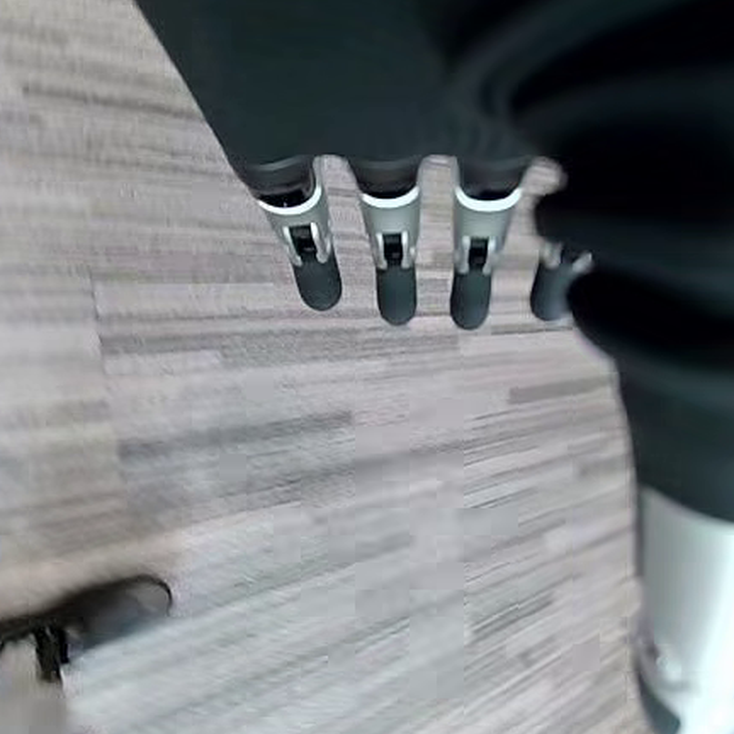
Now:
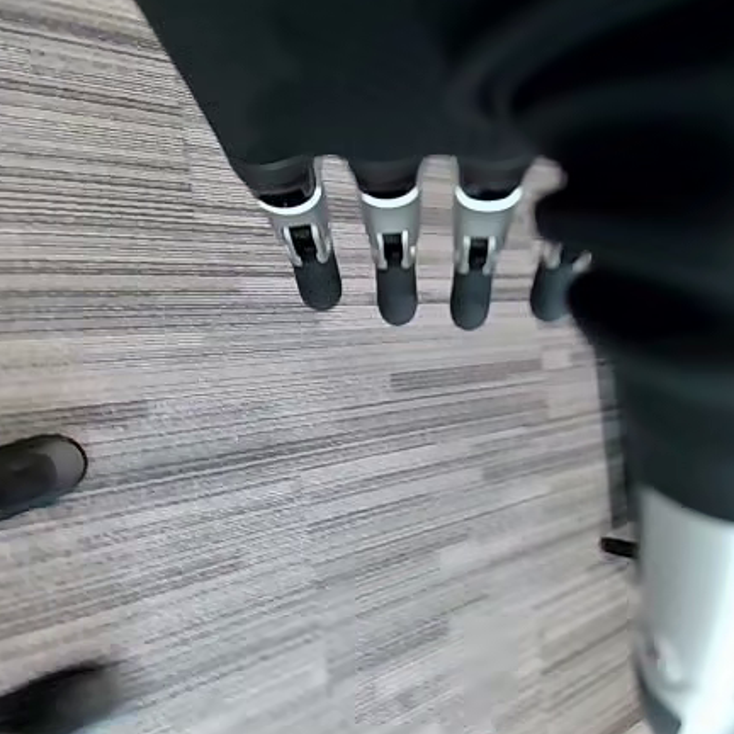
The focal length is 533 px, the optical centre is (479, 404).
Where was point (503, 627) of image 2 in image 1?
[592, 600]
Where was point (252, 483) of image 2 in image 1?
[421, 478]
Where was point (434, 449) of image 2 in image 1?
[538, 451]
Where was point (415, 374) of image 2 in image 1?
[523, 390]
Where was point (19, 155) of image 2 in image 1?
hidden
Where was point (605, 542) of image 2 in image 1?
hidden
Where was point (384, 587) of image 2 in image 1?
[510, 563]
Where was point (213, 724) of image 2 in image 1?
[402, 670]
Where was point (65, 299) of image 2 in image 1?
[305, 338]
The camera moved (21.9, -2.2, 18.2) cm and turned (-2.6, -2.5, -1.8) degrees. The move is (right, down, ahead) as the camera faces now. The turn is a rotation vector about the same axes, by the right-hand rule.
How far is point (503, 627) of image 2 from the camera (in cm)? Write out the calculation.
Match in image 1: (592, 600)
Lens distortion: small
Without the rotation = (592, 600) rotated by (2.6, 2.5, 1.8) degrees = (609, 579)
Parallax in x = 609 - 503 = 106 px
Pixels from centre = 609 - 479 = 130 px
Depth = (focal length · move right - pixels from centre · move ahead) / parallax = (533 · 21.9 - 130 · 18.2) / 106 = (11672.7 - 2366) / 106 = 9306.7 / 106 = 87.8 cm
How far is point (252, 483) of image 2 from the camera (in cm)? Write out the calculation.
Match in image 1: (421, 478)
Lens distortion: small
Without the rotation = (421, 478) rotated by (2.6, 2.5, 1.8) degrees = (443, 452)
Parallax in x = 443 - 252 = 191 px
Pixels from centre = 443 - 479 = -36 px
Depth = (focal length · move right - pixels from centre · move ahead) / parallax = (533 · 21.9 - (-36) · 18.2) / 191 = (11672.7 - (-655.2)) / 191 = 12327.9 / 191 = 64.5 cm
